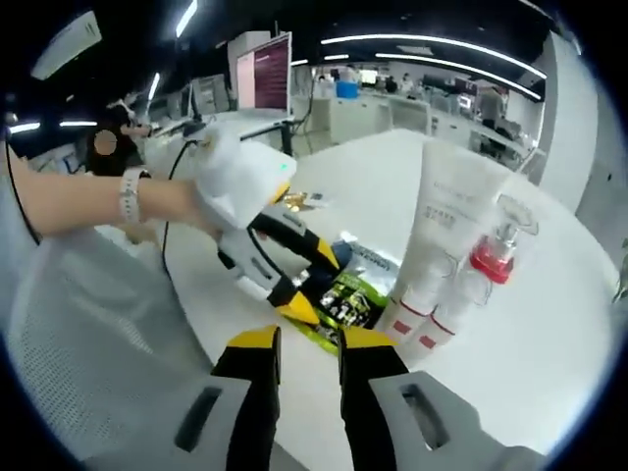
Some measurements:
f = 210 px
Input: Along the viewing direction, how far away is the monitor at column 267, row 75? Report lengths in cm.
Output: 45.2
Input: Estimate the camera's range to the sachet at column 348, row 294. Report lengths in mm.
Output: 238
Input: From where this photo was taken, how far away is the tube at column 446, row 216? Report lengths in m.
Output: 0.118
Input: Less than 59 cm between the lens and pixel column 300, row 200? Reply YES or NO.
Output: YES
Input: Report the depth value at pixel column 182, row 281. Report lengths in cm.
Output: 27.0
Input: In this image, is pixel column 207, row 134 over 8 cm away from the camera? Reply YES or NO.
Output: YES
